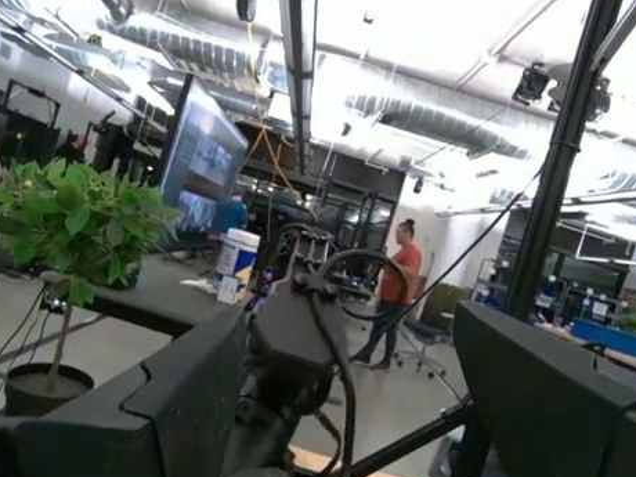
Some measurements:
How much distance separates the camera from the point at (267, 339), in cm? 28.6 cm
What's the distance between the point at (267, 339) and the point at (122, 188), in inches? 16.2 in
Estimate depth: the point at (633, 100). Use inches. 149.0 in
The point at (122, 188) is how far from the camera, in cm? 59.8 cm
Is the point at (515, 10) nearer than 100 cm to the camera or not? no
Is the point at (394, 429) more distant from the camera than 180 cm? yes
